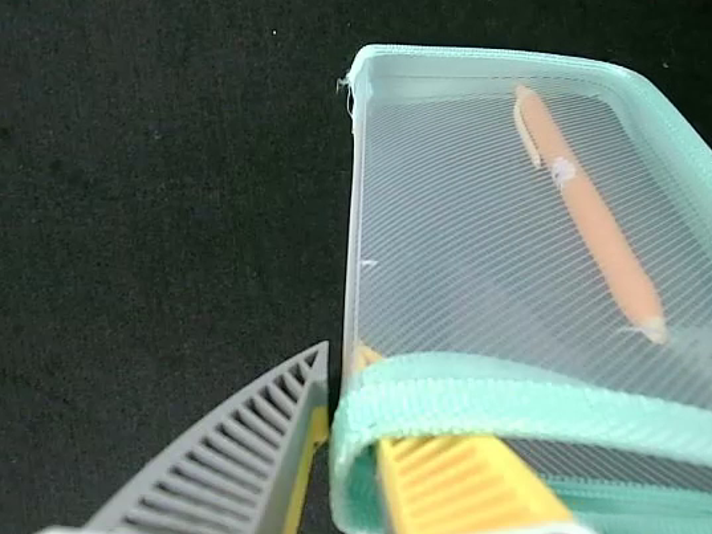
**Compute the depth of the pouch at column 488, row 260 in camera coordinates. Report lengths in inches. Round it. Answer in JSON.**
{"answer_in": 7}

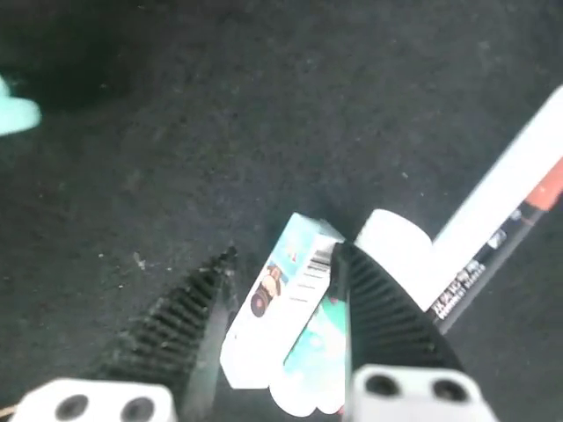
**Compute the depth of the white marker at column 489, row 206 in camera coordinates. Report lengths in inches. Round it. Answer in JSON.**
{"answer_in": 5}

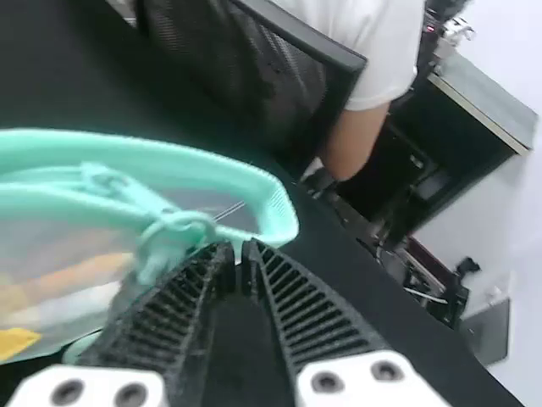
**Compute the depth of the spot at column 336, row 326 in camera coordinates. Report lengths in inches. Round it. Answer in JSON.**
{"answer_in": 4}

